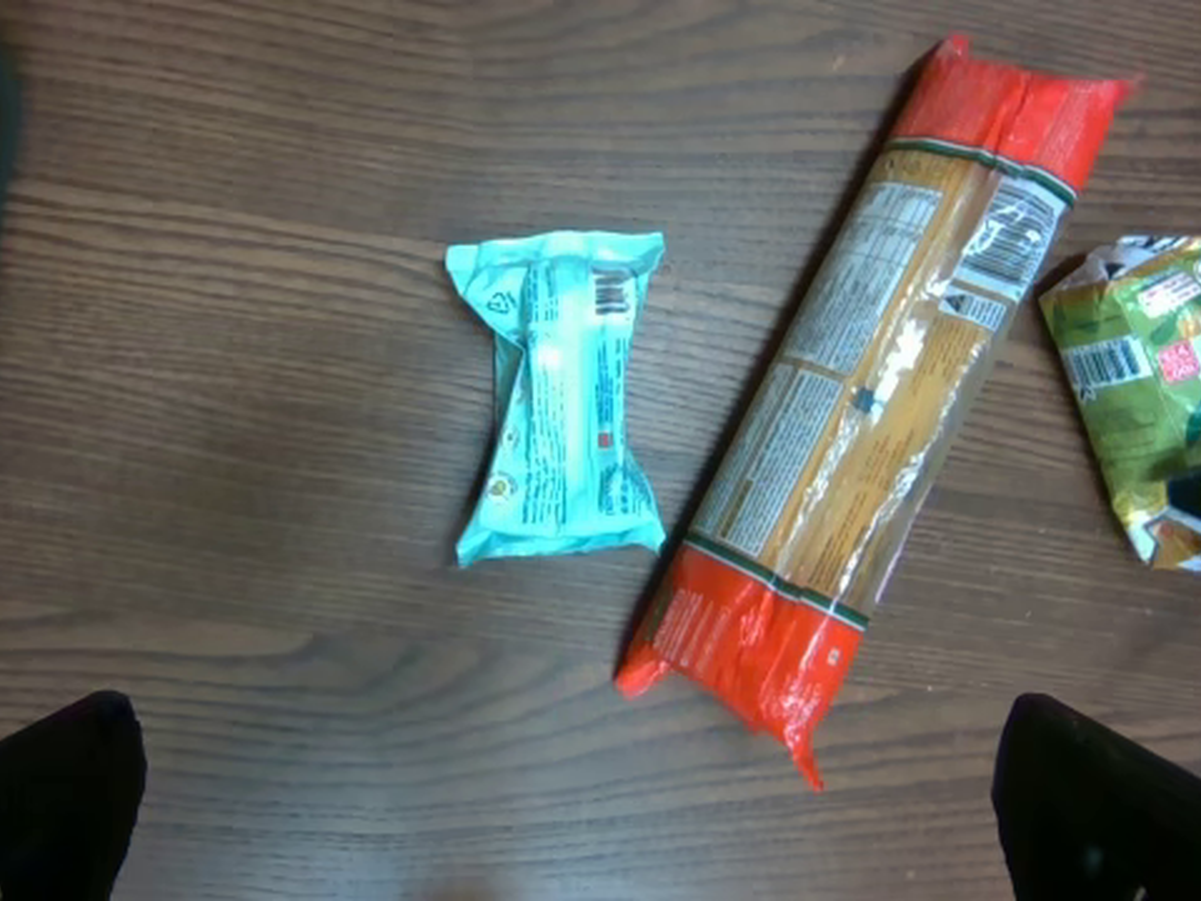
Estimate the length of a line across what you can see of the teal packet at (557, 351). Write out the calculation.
Real span ≈ 12.3 cm
Edge pixels: (553, 234), (564, 551)
Apparent span = √((564 − 553)² + (551 − 234)²) = 317 px
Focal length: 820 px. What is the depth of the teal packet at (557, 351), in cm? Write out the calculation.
Depth = focal length × real span ÷ apparent span = 820 × 12.3 ÷ 317 = 31.8 cm
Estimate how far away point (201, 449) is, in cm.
32.0
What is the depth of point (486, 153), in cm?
33.1
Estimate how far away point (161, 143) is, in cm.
31.6
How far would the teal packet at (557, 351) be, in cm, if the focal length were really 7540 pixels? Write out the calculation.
Depth = focal length × real span ÷ apparent span = 7540 × 12.3 ÷ 317 = 292.6 cm
